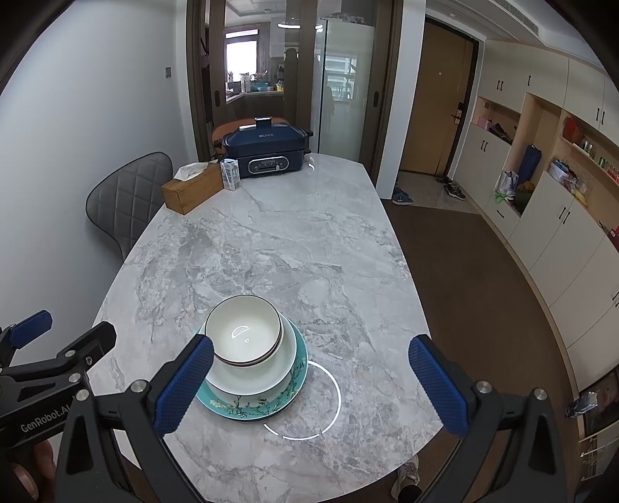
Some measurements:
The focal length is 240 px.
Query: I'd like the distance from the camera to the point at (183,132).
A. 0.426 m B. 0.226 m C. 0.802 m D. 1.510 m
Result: D
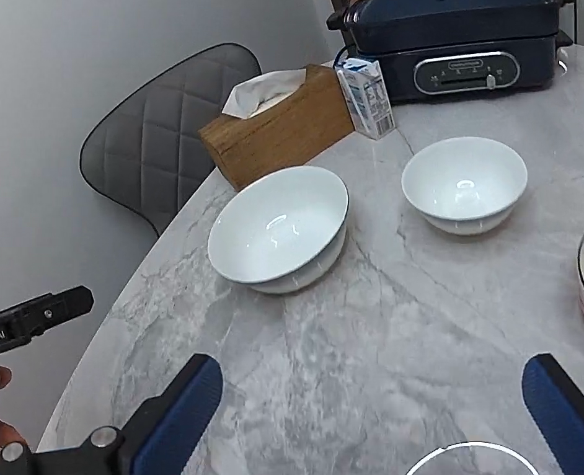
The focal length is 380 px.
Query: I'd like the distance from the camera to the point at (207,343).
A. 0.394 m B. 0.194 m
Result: A
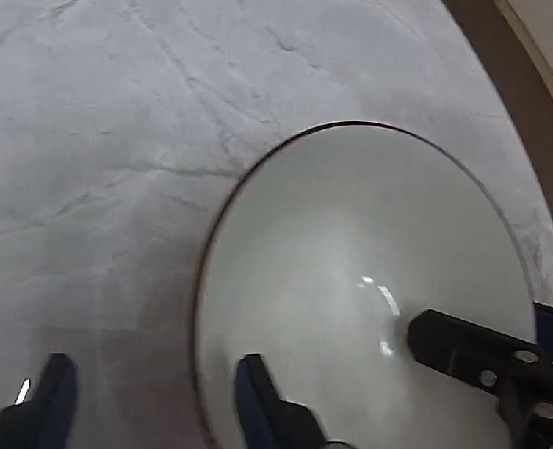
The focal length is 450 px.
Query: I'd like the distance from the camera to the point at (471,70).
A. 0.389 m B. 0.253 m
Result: B
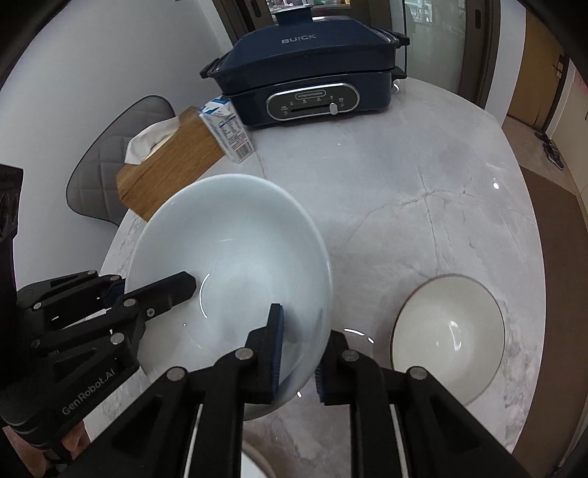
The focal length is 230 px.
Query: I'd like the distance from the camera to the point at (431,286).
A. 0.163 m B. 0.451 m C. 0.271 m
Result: A
